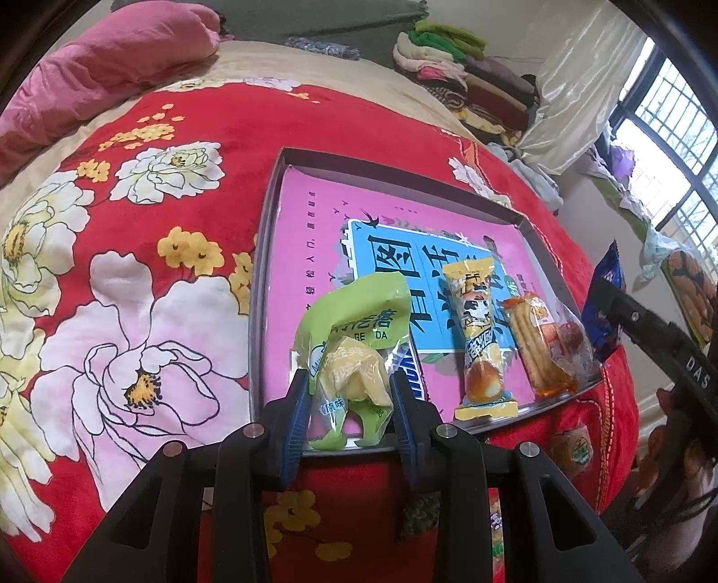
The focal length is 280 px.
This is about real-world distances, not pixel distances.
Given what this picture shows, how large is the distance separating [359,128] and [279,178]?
231 mm

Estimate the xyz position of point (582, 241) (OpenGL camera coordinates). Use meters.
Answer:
(1.410, 0.405, -1.235)

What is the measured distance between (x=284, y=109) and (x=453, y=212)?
11.00 inches

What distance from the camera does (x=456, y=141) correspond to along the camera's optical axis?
490mm

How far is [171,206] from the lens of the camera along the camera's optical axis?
14.7 centimetres

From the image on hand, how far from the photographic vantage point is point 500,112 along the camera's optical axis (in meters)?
1.234

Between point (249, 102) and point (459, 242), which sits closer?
point (459, 242)

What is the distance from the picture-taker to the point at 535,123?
3.755 ft

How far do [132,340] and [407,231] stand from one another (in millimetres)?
226

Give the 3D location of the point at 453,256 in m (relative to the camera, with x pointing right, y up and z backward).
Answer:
(0.090, 0.046, -0.236)

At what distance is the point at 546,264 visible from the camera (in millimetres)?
268

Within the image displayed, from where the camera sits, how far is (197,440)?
10.1 cm

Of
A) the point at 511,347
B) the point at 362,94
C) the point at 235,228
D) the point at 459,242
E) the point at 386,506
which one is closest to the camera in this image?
the point at 386,506

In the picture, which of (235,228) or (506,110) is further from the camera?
(506,110)

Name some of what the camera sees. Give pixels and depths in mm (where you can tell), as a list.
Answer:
- shallow grey box (265, 251)
- blue-white bar (415, 377)
- small orange-green snack (575, 449)
- yellow cake packet (478, 341): 157 mm
- clear cracker packet (543, 345)
- bedspread (180, 135): 208 mm

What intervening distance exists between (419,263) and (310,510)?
0.187 meters

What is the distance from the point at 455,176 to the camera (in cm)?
36.2

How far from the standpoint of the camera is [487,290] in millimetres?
172
